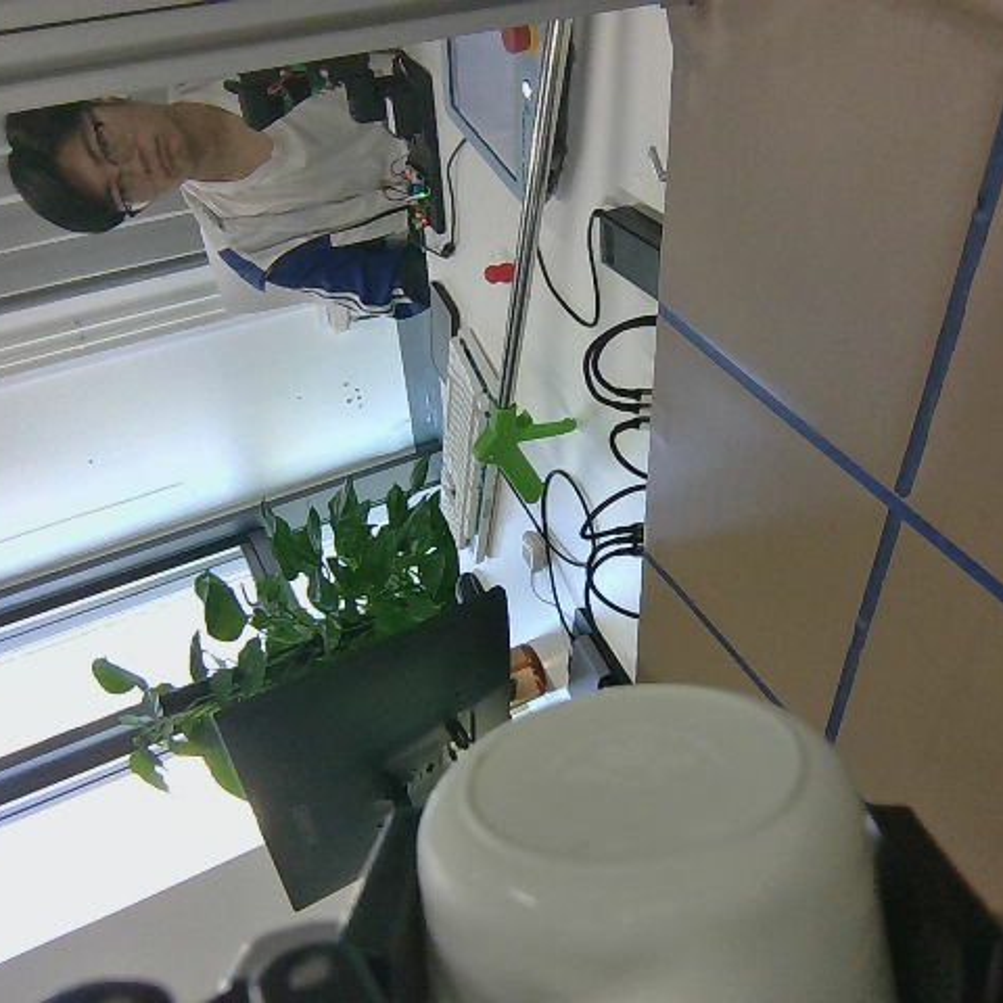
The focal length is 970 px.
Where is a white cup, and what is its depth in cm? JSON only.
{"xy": [644, 845], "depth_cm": 11.2}
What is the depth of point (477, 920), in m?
0.111
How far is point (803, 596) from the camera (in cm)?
64.4
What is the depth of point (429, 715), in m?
1.094
